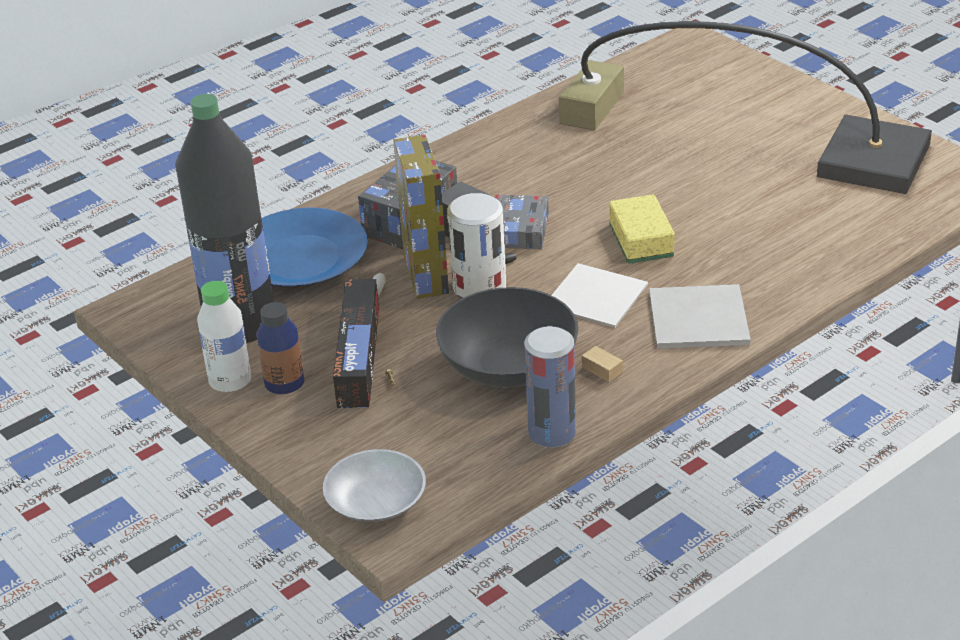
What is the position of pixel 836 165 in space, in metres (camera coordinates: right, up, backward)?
(0.469, 0.203, -2.330)

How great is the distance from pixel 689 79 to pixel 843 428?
93.7cm

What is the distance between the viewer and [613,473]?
3.179 meters

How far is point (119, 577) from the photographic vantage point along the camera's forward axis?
3032 millimetres

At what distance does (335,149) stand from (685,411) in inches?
87.27

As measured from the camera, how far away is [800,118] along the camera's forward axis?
8.121 feet

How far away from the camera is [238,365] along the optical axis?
2.041 metres

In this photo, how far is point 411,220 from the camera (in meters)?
2.111

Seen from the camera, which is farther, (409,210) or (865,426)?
(865,426)

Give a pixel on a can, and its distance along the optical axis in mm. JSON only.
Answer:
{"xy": [476, 244], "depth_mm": 2112}

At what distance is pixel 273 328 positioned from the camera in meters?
2.001

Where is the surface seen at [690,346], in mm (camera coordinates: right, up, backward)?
(247, -31, -2079)

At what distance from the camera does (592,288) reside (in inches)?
85.60

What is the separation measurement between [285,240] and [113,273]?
5.095ft

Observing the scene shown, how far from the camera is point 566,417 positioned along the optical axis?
1925 millimetres

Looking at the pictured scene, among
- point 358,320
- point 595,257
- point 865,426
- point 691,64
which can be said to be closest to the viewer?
point 358,320

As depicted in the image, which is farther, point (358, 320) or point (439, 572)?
point (439, 572)

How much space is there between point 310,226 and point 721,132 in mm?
592

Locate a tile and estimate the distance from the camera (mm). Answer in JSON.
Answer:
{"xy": [599, 294], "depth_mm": 2164}
